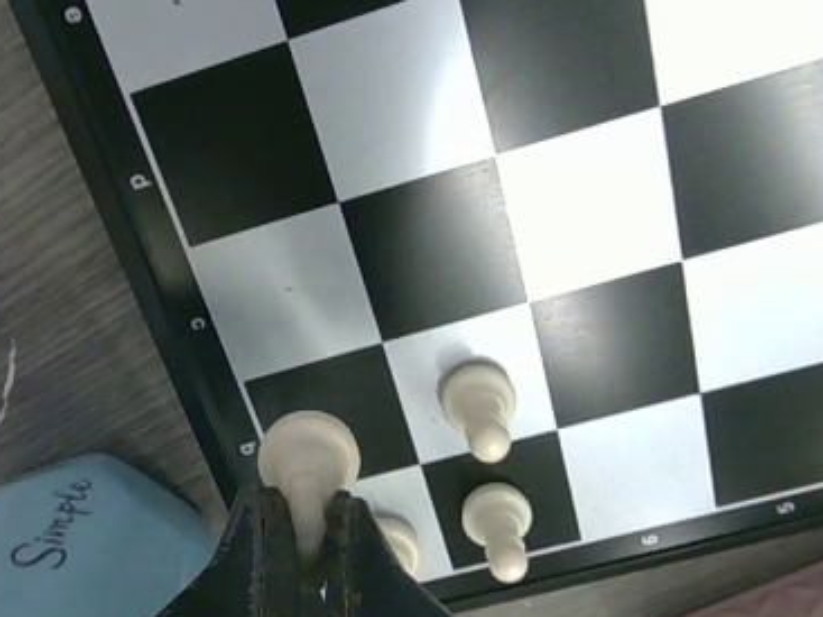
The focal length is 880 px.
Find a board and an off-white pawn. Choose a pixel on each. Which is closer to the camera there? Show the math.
Board: pixel (669, 135), depth ≈ 16.6 cm
Off-white pawn: pixel (494, 510), depth ≈ 20.0 cm
Compare the depths: 16.6 < 20.0
Answer: board
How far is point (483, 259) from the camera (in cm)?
17.8
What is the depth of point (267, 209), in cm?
17.5
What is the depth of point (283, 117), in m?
0.167
